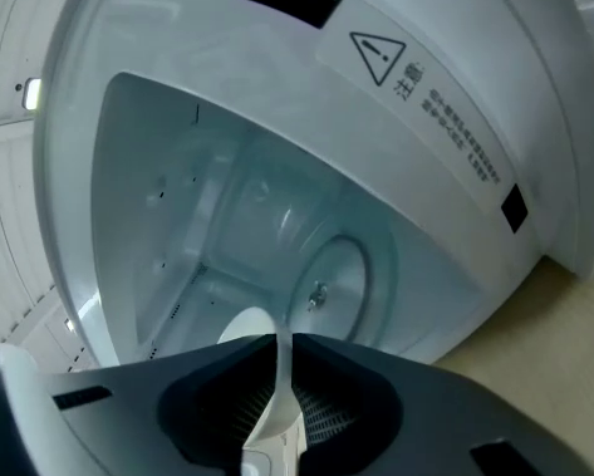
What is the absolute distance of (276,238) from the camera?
0.347 m

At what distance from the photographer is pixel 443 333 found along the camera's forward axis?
9.9 centimetres

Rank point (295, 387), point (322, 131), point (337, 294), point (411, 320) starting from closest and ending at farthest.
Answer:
point (322, 131), point (295, 387), point (411, 320), point (337, 294)

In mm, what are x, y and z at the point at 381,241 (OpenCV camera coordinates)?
(83, 4, 180)

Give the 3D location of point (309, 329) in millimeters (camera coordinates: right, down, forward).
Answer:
(17, 116, 228)

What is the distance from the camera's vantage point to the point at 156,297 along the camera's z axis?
199 millimetres

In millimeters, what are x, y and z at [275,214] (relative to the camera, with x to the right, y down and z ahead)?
(-37, -41, 325)

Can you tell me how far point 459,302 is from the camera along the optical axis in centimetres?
9.3

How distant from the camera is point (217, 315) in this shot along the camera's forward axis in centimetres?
30.7

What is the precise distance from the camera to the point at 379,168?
53 mm

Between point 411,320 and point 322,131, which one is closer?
point 322,131

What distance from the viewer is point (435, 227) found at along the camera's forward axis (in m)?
0.064

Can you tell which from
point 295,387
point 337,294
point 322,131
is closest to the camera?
point 322,131

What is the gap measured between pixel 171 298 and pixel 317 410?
26.5 cm

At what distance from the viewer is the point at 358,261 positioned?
20.0cm

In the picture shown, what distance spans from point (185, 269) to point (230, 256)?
94 millimetres

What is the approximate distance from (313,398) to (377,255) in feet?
0.443

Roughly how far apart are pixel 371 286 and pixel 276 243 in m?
0.215

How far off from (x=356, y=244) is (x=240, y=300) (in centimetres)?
26.1

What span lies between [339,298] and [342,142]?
183 millimetres

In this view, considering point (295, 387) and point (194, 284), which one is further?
point (194, 284)

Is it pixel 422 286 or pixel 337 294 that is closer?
pixel 422 286

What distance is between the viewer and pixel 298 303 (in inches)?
11.17
